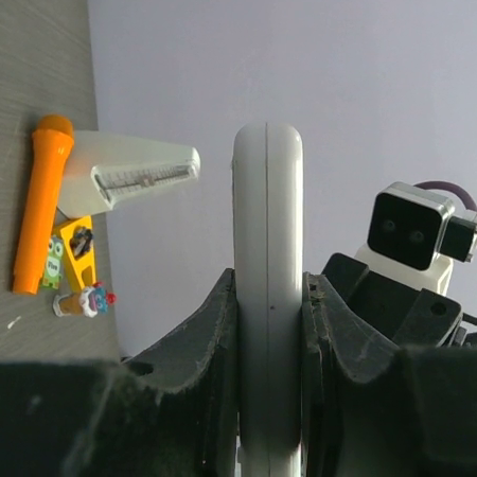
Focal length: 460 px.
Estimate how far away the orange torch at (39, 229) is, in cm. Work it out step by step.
Actual span ≈ 23.3 cm
Opposite edges: (31, 294), (56, 114)
Span in the image = √((56 - 31)² + (294 - 114)²) = 182 px
Distance = focal length · actual span / span in the image = 460 · 23.3 / 182 = 58.9 cm
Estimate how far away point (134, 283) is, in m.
0.858
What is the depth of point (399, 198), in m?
0.269
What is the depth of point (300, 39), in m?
0.835
